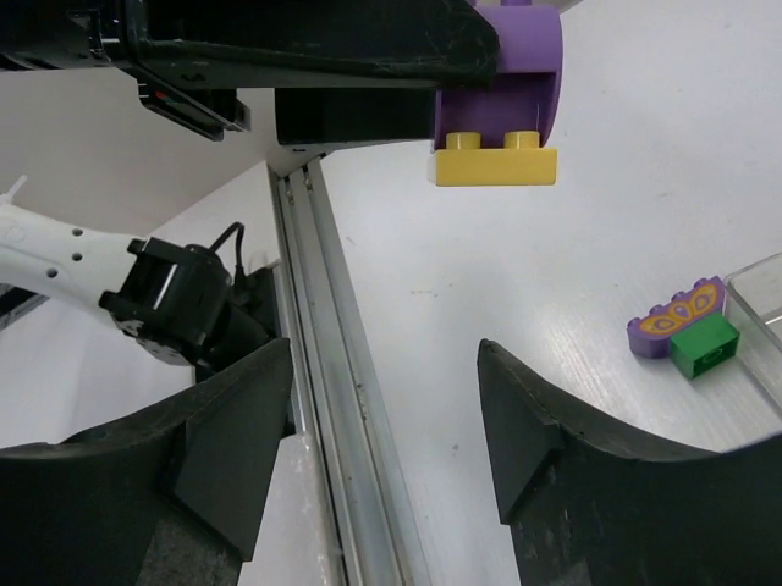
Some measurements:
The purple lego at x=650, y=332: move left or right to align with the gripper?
Left

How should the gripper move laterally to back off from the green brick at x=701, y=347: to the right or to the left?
Left

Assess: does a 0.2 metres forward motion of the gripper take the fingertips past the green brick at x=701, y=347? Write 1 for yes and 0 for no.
1

